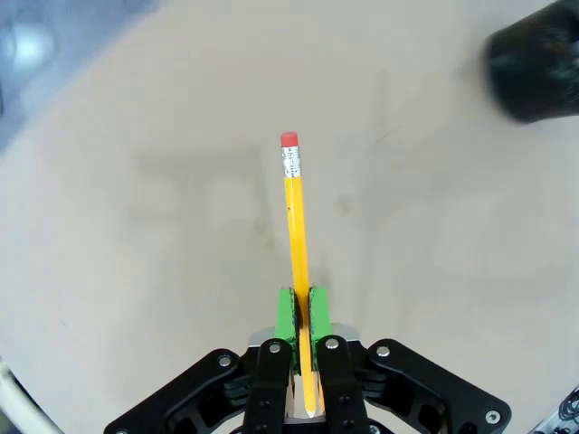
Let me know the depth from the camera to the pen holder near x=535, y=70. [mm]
The camera is 154 mm from the pen holder near x=535, y=70.
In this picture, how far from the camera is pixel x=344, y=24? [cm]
Estimated at 19.6 cm.
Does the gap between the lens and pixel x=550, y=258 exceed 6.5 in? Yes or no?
Yes.
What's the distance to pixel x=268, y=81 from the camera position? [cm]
Roughly 20.2 cm from the viewpoint.
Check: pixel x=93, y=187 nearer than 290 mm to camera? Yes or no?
Yes.
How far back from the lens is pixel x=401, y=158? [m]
Somewhere near 0.216 m.
